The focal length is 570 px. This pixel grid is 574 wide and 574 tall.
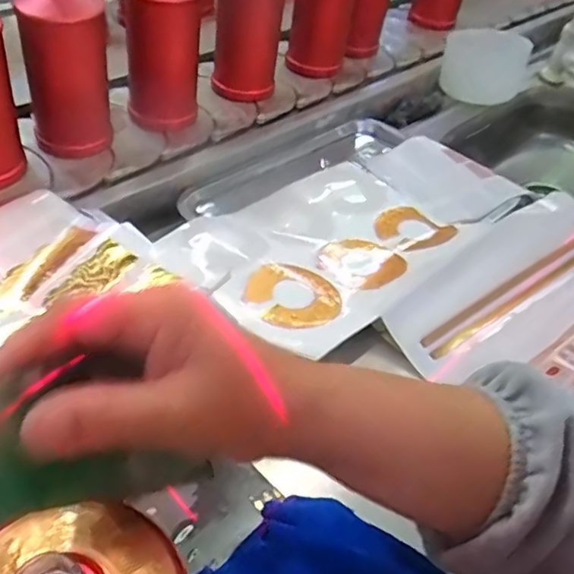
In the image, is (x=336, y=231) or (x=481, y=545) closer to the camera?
(x=481, y=545)

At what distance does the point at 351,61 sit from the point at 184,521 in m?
0.749

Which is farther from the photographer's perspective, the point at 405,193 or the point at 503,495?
the point at 405,193

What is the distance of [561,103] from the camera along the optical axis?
3.507ft

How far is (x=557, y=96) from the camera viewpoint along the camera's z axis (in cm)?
105.9

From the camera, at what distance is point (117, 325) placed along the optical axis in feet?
0.706

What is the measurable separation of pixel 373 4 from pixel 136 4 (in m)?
0.426

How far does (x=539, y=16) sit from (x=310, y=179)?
2.609 feet

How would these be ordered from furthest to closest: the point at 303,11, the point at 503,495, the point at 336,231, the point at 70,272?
the point at 303,11, the point at 336,231, the point at 70,272, the point at 503,495

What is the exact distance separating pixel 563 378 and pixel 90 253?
42.3cm

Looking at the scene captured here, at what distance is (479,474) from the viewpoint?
274 mm

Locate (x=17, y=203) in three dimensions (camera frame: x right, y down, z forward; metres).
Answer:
(-0.253, -0.078, 0.519)

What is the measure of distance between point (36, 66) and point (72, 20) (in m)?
0.066

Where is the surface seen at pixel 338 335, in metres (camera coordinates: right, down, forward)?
(0.044, 0.042, 0.505)

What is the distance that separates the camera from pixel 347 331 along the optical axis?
509 mm

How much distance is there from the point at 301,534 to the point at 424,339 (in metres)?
0.228

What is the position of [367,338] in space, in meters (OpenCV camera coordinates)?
(0.073, 0.047, 0.533)

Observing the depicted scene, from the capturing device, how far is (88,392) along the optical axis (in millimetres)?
209

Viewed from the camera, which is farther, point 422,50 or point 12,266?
point 422,50

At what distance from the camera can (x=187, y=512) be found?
0.387m

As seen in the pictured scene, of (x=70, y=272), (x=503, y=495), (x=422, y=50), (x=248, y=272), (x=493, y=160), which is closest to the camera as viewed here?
(x=503, y=495)

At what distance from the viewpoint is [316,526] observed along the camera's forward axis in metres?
0.362

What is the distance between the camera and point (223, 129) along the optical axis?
2.382 feet
